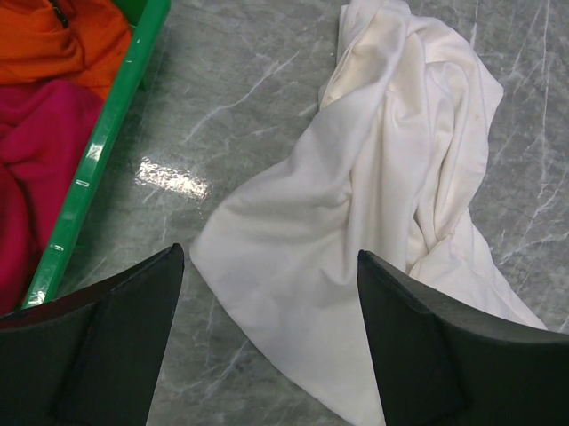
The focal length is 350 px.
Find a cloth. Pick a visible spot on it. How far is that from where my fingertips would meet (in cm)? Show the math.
Where the fingertips would meet: at (269, 256), depth ≈ 14.9 cm
Cloth: at (380, 177), depth ≈ 29.0 cm
Ahead = object depth − fingertip depth = 29.0 − 14.9 = 14.1 cm
Right of the fingertips ≈ 8.7 cm
Down from the fingertips ≈ -4.9 cm
Distance = √(ahead² + right² + down²) = √(14.1² + 8.7² + (-4.9)²) = 17.3 cm
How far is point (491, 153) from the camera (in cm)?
36.1
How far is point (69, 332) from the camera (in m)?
0.072
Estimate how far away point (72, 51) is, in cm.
23.4
